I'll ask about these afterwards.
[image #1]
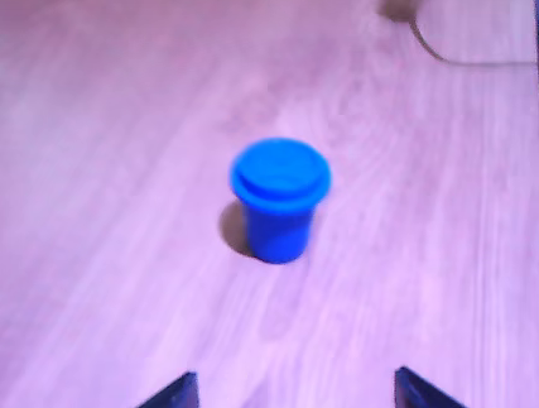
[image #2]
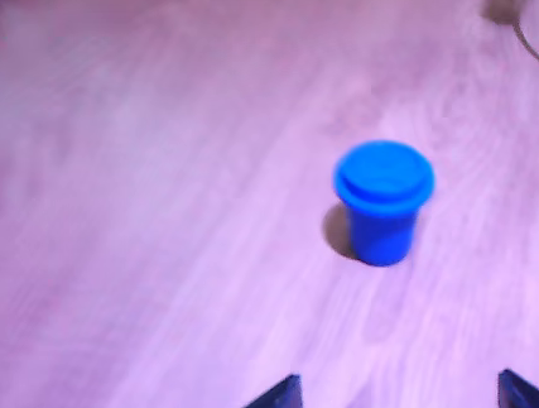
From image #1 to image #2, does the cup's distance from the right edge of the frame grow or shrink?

shrink

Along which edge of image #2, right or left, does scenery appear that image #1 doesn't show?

left

